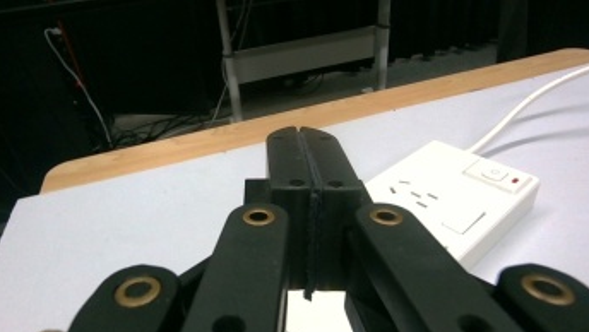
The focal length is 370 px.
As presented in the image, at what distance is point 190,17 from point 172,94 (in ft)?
1.294

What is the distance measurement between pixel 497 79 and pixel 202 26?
148.9 cm

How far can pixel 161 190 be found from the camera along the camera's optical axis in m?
0.337

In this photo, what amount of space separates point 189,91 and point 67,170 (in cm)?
152.6

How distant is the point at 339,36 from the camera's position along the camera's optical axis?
1.881 meters

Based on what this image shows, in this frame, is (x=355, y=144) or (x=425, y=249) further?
(x=355, y=144)

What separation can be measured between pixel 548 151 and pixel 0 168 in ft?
4.673

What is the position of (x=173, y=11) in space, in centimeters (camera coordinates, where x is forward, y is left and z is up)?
(166.9, 54.9, 70.2)

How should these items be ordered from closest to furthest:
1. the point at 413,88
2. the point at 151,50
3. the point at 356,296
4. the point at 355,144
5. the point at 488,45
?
the point at 356,296 < the point at 355,144 < the point at 413,88 < the point at 151,50 < the point at 488,45

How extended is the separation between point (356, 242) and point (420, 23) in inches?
103.91

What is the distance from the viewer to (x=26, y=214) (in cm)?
31.6

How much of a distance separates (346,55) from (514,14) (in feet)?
2.461

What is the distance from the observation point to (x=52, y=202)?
0.329 meters

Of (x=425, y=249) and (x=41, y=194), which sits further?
(x=41, y=194)

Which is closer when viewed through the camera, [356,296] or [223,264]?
[223,264]

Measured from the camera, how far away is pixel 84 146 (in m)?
1.346

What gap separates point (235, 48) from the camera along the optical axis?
2.006 metres

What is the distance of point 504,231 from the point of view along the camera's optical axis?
25.9cm

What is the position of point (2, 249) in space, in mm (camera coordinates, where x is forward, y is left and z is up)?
(280, 234, -66)

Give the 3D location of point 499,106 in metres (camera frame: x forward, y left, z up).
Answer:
(0.432, -0.229, 0.066)

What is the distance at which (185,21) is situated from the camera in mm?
1697

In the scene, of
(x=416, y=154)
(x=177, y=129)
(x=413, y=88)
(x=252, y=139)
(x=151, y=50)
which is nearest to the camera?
(x=416, y=154)

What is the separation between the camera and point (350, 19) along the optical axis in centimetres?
213.9
